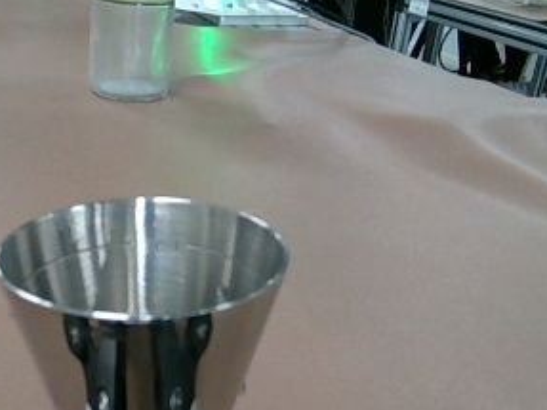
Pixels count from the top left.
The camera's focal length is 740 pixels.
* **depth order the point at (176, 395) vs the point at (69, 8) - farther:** the point at (69, 8)
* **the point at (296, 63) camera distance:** 87.3 centimetres
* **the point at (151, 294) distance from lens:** 13.8 centimetres
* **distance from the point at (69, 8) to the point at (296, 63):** 41.0 centimetres
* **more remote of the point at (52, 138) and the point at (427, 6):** the point at (427, 6)
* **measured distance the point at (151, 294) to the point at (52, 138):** 41.6 centimetres
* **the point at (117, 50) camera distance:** 63.4 centimetres
